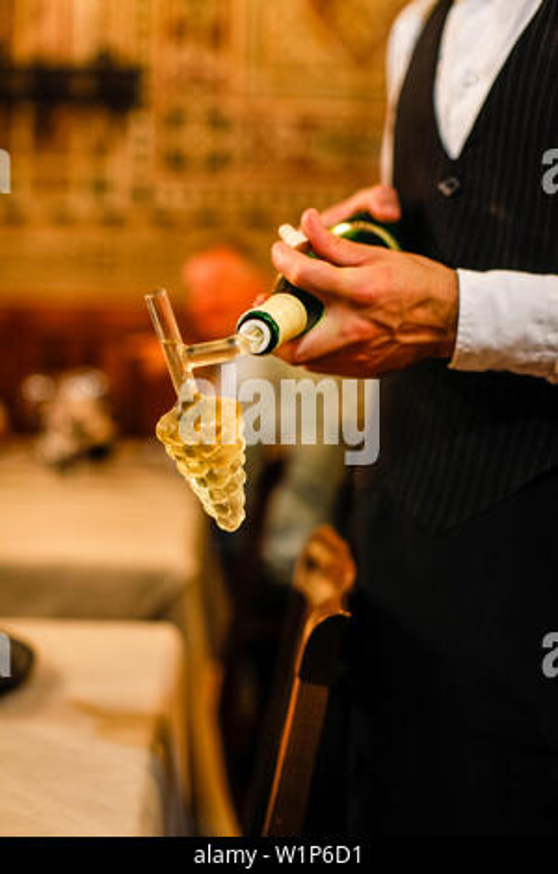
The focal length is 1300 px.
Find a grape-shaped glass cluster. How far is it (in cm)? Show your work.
Position in the image: (209, 454)
Endpoints: (192, 400), (233, 530)
Apparent size = √((233 − 192)² + (530 − 400)²) = 136 px
Physical size ≈ 11.2 cm
Distance from the camera = focal length × physical size ÷ apparent size = 1300 × 11.2 ÷ 136 = 107.1 cm
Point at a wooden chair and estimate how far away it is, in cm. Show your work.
Position in the image: (302, 687)
Endpoints: (272, 835), (332, 530)
Apparent size = √((332 − 272)² + (835 − 530)²) = 311 px
Physical size ≈ 29.1 cm
Distance from the camera = focal length × physical size ÷ apparent size = 1300 × 29.1 ÷ 311 = 121.6 cm
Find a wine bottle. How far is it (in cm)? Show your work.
Position in the image: (300, 302)
Endpoints: (253, 350), (378, 222)
Apparent size = √((378 − 253)² + (350 − 222)²) = 179 px
Physical size ≈ 14.9 cm
Distance from the camera = focal length × physical size ÷ apparent size = 1300 × 14.9 ÷ 179 = 108.2 cm
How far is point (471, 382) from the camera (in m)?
1.352
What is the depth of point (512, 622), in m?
1.307
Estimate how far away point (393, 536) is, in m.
1.421
